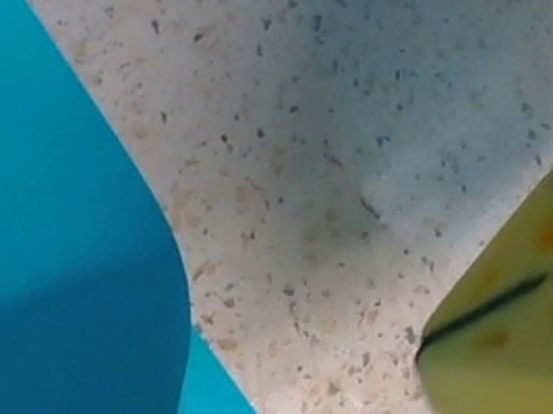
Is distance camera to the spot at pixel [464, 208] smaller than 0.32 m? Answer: Yep.
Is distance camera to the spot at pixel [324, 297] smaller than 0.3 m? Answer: Yep.
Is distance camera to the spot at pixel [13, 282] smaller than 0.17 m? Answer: Yep.
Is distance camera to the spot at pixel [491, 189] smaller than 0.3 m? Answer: Yep.
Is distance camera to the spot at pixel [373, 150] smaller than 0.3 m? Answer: Yep.
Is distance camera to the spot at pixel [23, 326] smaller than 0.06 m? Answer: Nope.
